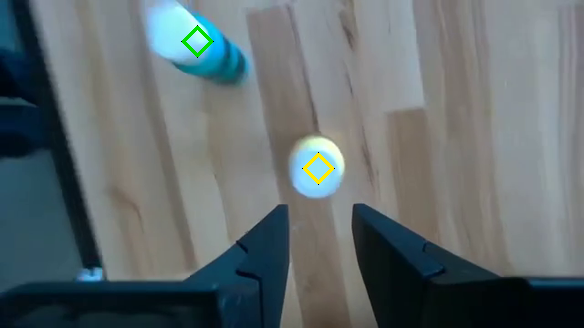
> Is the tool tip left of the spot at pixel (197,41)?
no
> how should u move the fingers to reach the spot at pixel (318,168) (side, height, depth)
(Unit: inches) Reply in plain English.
You'd move 0.0 inches left, 0.0 inches up and 1.8 inches forward.
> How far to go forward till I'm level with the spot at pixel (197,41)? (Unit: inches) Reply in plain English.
Close to 2.8 inches.
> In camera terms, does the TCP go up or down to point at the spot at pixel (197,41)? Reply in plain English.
Up from the camera's view.
